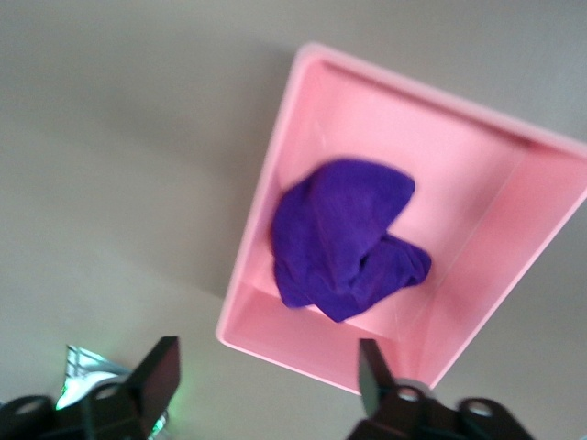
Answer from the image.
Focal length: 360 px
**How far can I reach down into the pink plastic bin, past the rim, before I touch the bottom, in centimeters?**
9.9cm

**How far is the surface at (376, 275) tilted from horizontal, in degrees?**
36°

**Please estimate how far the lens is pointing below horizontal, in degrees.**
62°

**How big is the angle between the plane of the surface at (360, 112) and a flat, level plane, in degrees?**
1°

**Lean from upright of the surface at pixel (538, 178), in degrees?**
1°

